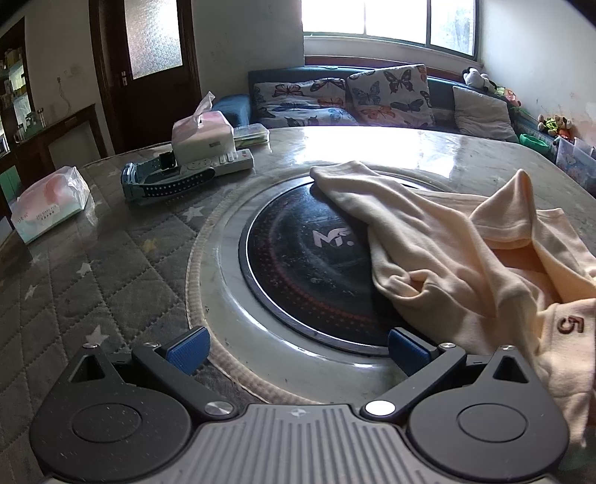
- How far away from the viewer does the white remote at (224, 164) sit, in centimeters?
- 32.9 centimeters
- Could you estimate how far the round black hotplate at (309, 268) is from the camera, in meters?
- 0.217 meters
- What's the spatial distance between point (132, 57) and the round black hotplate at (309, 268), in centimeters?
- 265.8 centimeters
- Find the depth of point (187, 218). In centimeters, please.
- 27.0 centimeters
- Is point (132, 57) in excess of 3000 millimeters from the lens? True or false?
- False
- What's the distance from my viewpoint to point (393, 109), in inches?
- 64.2 inches
